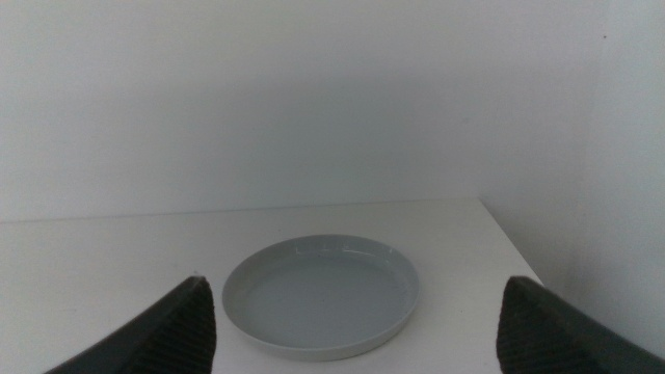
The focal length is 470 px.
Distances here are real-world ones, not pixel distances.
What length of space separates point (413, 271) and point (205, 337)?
368mm

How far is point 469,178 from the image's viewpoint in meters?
0.66

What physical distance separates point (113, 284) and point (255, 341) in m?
0.20

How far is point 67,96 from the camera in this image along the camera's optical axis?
606mm

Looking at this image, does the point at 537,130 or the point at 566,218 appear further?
the point at 566,218

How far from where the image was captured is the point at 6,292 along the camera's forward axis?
489 mm

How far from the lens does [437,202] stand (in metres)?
0.66

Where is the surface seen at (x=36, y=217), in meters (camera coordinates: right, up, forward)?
(-0.420, -0.045, 0.670)

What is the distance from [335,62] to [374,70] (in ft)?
0.17

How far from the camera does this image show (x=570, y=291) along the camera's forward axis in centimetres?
69.5

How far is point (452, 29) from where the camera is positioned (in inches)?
23.04

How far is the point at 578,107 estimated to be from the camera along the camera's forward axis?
62.7 centimetres

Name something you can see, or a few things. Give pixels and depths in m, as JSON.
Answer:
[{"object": "grey bowl", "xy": [323, 296], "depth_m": 0.455}]

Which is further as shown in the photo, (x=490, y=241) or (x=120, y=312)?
(x=490, y=241)

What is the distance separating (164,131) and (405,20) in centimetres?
34.2

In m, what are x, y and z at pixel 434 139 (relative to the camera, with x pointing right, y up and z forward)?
(0.138, 0.063, 0.638)

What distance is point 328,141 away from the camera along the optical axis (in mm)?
635

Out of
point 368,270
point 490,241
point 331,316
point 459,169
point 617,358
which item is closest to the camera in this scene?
point 617,358
